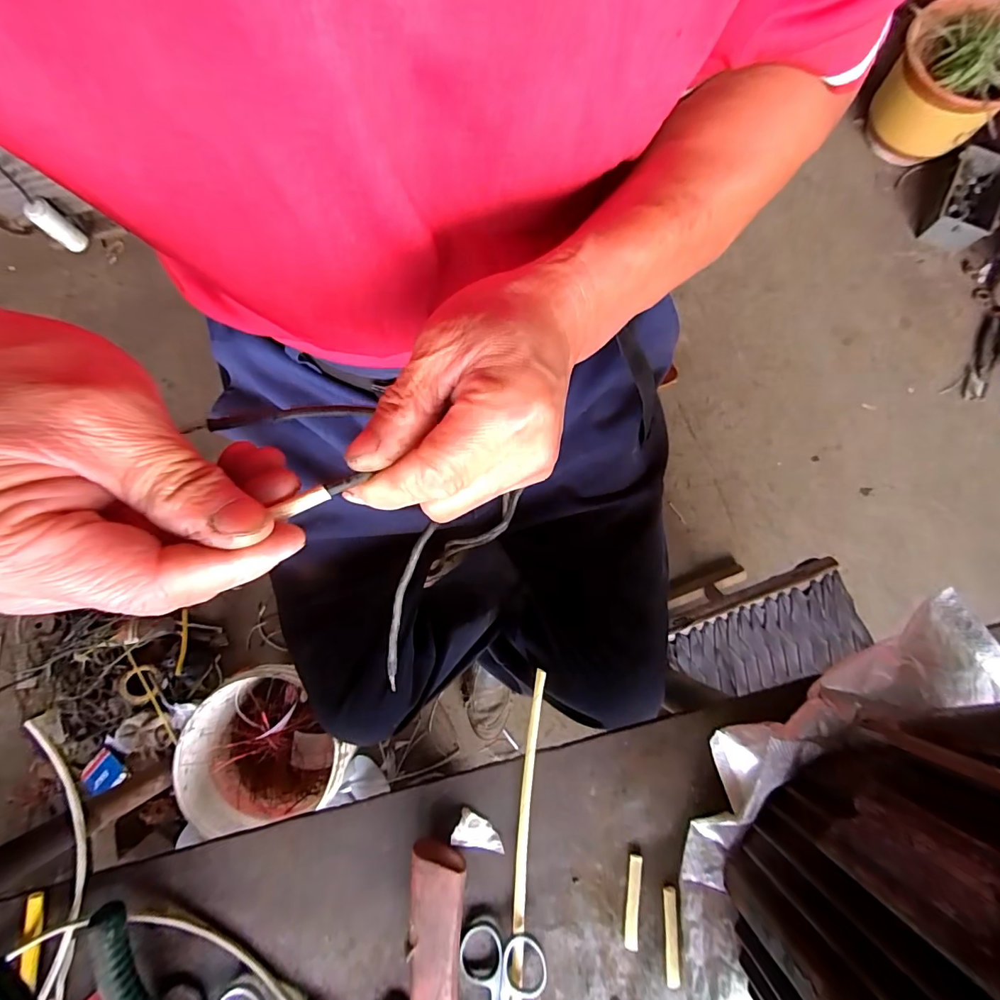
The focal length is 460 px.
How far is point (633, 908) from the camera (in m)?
0.266
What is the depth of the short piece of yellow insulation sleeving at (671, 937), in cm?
26.4
